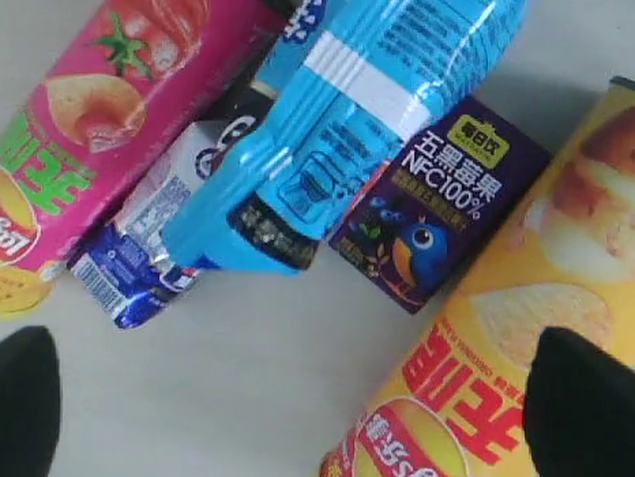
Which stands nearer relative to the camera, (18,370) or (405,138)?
(18,370)

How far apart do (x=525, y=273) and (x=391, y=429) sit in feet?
0.279

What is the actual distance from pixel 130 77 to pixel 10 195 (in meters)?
0.087

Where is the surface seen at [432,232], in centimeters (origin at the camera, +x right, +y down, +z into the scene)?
(4.9, -0.3, 28.6)

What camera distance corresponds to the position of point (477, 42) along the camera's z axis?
179 mm

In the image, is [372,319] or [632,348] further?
[372,319]

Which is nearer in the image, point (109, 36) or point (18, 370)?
point (18, 370)

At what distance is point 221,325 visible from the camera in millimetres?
358

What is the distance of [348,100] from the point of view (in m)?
0.176

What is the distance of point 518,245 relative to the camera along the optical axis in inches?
10.01

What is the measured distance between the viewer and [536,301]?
0.246 meters

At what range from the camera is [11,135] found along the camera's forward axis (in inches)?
12.29

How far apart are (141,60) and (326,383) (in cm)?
18.0

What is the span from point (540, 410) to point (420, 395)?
16.4cm

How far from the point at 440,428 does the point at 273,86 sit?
149mm

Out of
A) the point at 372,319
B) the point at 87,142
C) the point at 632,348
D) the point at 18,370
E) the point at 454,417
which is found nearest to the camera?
the point at 18,370

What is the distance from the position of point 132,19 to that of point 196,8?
30 mm

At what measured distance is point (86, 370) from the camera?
390mm

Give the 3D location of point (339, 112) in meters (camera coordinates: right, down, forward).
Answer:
(0.006, -0.034, 0.177)

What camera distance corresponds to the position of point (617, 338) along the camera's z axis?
0.239 meters

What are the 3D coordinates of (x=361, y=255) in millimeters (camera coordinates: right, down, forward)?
(19, 7, 297)

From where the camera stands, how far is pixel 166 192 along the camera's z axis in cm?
29.8

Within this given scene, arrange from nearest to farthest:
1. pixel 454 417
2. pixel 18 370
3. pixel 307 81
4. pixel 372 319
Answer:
pixel 18 370 → pixel 307 81 → pixel 454 417 → pixel 372 319
